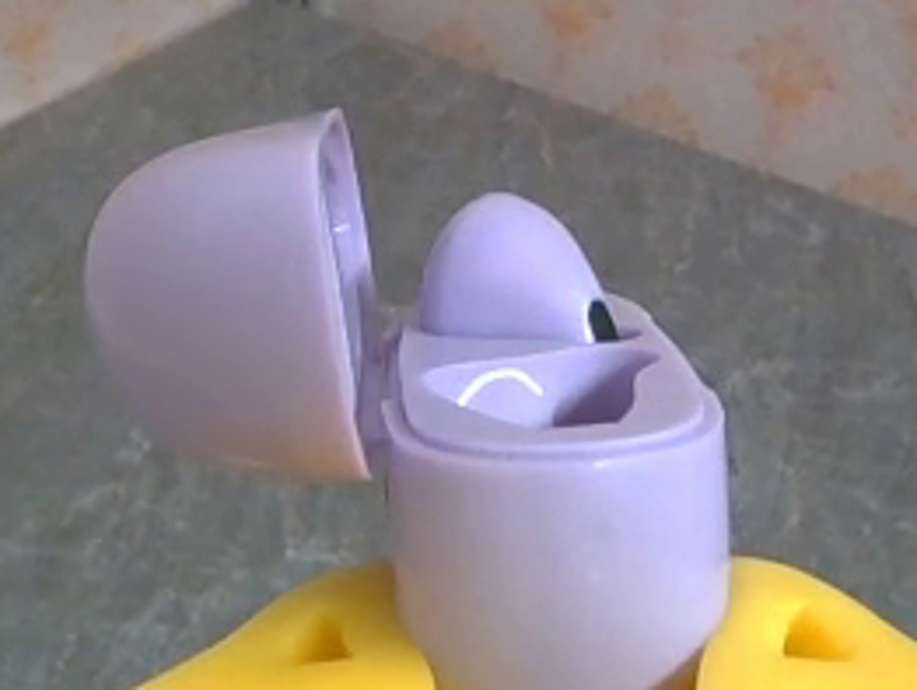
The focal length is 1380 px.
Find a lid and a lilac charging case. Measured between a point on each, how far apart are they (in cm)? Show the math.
Lid: pixel (232, 295), depth ≈ 7.6 cm
Lilac charging case: pixel (547, 513), depth ≈ 7.3 cm
Difference in the image plane ≈ 2.1 cm
Depth difference = 7.6 - 7.3 = 0.3 cm
Straight-line distance = sqrt(difference in the image plane^2 + depth difference^2) = sqrt(2.1^2 + 0.3^2) = 2.1 cm
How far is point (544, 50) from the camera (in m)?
0.851
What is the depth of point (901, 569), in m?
0.508
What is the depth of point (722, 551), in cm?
7.9
